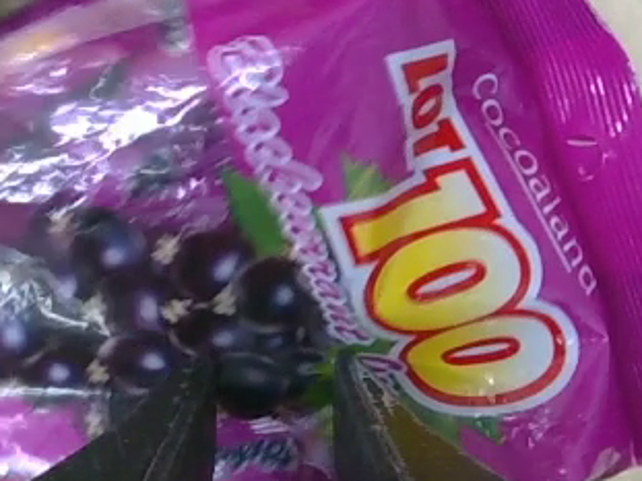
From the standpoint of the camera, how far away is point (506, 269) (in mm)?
138

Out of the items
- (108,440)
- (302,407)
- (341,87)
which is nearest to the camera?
(108,440)

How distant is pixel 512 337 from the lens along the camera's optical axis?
141 millimetres

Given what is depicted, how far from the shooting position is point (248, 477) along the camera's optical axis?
0.151 metres

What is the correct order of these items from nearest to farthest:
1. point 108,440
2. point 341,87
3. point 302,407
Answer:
point 108,440, point 341,87, point 302,407

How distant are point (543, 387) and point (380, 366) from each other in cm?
2.9

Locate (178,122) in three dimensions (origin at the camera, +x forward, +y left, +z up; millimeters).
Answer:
(126, 22, 18)

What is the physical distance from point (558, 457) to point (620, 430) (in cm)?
1.6

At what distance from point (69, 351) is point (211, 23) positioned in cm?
6.1

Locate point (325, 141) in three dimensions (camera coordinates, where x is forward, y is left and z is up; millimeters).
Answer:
(127, 0, 15)

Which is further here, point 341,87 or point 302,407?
point 302,407

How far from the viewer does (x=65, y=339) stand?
0.458 feet

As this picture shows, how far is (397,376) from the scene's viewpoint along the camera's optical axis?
0.466ft

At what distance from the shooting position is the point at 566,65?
138 mm

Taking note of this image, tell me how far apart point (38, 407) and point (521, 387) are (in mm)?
87

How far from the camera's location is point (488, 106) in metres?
0.136

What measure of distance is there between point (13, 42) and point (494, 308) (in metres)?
0.093

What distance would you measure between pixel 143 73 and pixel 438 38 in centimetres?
4.6

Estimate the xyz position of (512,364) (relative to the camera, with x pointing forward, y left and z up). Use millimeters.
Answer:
(142, -33, -22)

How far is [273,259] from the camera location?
0.440 ft

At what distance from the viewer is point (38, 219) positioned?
5.20 inches

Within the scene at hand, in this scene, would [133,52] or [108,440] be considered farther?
[133,52]
